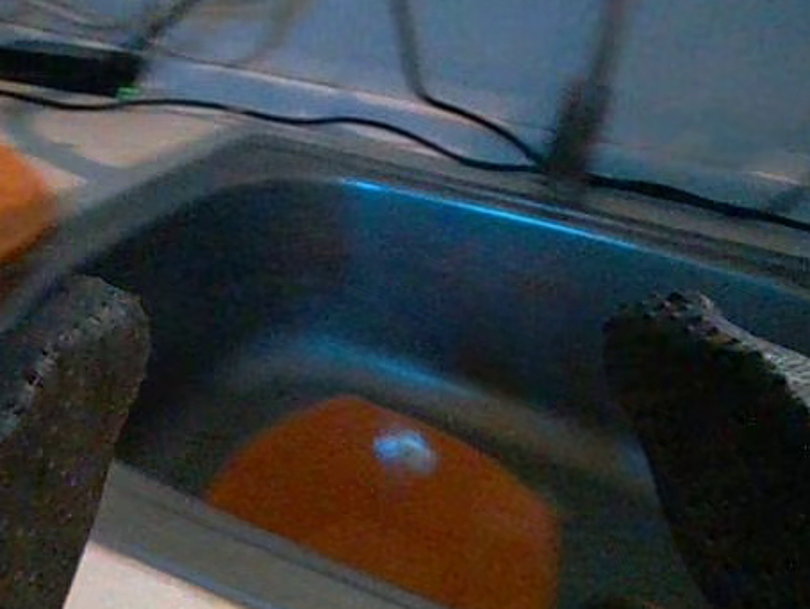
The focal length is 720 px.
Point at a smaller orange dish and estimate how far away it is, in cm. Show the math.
Location: (350, 479)
Endpoints: (253, 439), (557, 565)
Span in the image = √((557 - 253)² + (565 - 439)²) = 329 px
Actual span ≈ 19.0 cm
Distance from the camera = focal length × actual span / span in the image = 720 × 19.0 / 329 = 41.6 cm
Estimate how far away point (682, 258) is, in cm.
49.2
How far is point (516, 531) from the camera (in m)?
0.414
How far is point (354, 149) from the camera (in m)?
0.610
